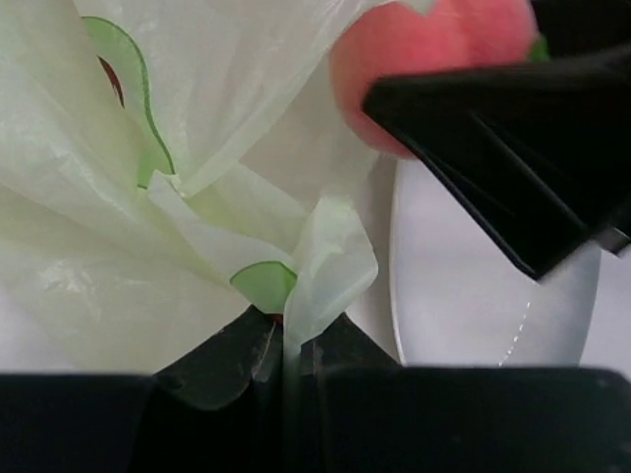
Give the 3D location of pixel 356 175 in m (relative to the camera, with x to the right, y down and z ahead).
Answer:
(0.024, -0.036, 0.317)

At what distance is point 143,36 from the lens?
0.746ft

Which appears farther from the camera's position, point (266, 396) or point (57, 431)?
point (266, 396)

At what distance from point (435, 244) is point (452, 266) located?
21mm

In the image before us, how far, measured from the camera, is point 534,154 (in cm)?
14.7

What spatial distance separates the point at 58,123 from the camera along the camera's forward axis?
22.8 cm

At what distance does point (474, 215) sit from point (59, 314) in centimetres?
18.4

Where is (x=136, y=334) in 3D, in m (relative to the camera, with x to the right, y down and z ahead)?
(-0.085, 0.046, 0.256)

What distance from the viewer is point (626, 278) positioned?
1.554 feet

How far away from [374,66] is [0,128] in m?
0.158

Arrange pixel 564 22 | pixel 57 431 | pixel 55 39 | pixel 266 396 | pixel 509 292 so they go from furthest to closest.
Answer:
pixel 509 292, pixel 55 39, pixel 564 22, pixel 266 396, pixel 57 431

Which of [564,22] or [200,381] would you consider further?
[564,22]

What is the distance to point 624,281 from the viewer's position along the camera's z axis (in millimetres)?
472

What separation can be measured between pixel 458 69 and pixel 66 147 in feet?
0.531

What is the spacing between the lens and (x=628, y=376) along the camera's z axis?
46.1 centimetres

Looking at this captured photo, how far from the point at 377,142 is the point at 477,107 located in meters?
0.040

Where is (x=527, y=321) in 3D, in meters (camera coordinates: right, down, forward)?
(0.155, 0.062, 0.392)

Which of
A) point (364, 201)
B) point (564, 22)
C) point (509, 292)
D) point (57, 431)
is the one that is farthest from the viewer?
point (509, 292)

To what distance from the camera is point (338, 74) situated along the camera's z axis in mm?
182

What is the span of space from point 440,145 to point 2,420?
14.6cm

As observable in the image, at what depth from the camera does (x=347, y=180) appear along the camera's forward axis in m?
0.314

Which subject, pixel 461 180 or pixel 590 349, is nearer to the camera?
pixel 461 180

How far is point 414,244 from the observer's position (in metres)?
0.342
